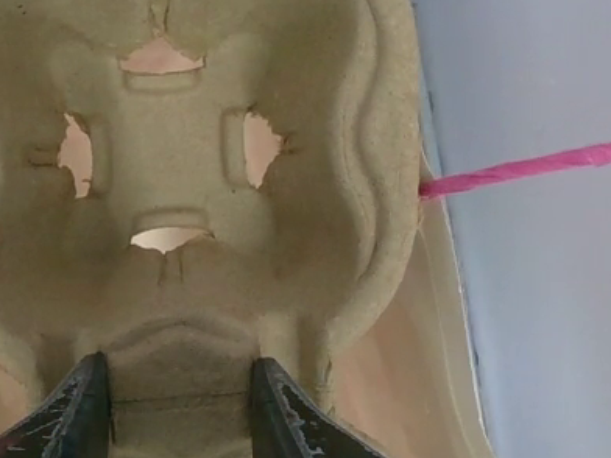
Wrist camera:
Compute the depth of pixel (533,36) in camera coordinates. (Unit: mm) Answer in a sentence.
The range from the camera to pixel (533,36) is 389 millimeters.
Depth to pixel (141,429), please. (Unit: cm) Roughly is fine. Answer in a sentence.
The estimated depth of pixel (141,429) from the camera is 14 centimeters.
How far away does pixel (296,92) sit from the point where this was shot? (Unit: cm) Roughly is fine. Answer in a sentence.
From where the picture was taken, pixel (296,92) is about 15 centimeters away.
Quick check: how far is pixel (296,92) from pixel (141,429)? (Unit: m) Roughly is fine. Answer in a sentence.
The Euclidean distance from pixel (296,92) to pixel (141,429) measures 0.08 meters.
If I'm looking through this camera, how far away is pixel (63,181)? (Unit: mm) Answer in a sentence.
From where the picture was taken, pixel (63,181) is about 158 millimeters away.
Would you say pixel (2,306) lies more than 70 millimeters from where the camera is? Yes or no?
yes
